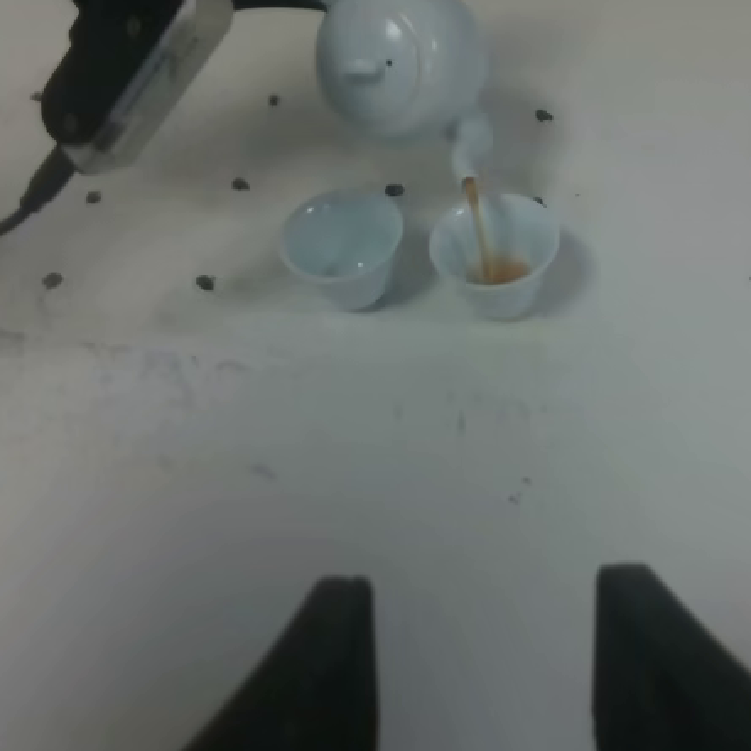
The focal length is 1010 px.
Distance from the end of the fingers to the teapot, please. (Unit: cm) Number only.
31
